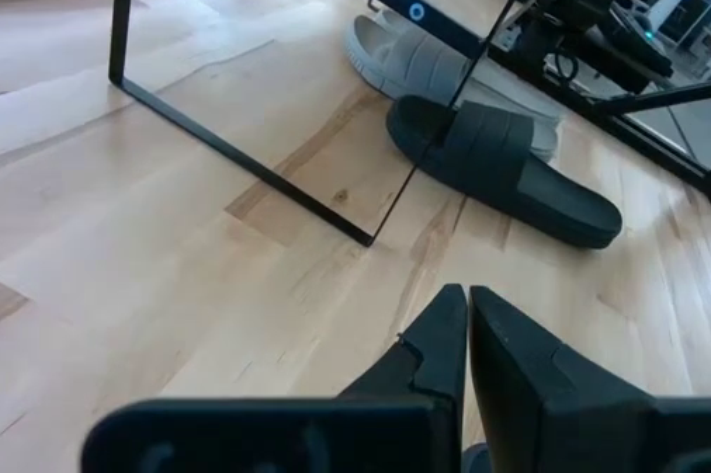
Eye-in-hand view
If the gripper moves 13 cm in the direction it points, is it still short of the dark slide located at 482,162, or not?
yes
How big is the sideways gap from the hand to the light grey rubber slide located at 403,61, and which way?
left 3.4 cm
Sideways distance, fingertips to the dark slide located at 482,162?
right 3.9 cm
